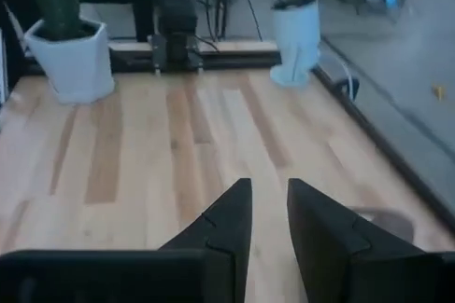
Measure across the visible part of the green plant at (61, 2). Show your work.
True size ≈ 6.9 cm
Edges: (39, 5), (79, 0)
Size in the image = √((79 − 39)² + (5 − 0)²) = 40 px
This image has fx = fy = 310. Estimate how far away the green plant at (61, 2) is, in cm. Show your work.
Distance from the camera = focal length × true size / size in the image = 310 × 6.9 / 40 = 53.5 cm
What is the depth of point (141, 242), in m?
0.41
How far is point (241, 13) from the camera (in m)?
3.16
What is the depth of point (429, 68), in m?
3.05
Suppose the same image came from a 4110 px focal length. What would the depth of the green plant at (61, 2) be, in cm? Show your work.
Distance from the camera = focal length × true size / size in the image = 4110 × 6.9 / 40 = 709.0 cm
